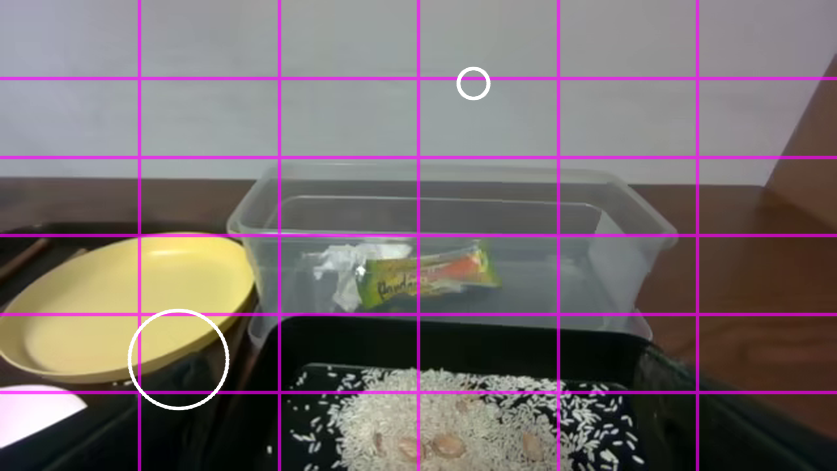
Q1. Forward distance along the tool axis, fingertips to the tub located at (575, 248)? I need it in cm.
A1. 20.6

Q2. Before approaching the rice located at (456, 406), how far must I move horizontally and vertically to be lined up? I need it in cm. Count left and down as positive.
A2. -2.8, 15.3

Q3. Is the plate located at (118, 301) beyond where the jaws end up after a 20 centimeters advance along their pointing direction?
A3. Yes.

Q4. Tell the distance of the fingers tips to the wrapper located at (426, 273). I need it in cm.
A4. 22.1

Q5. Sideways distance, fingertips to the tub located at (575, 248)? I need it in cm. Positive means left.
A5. -11.6

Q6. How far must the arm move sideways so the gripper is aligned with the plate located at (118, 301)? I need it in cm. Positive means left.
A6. 26.0

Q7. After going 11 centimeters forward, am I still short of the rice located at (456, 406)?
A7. Yes.

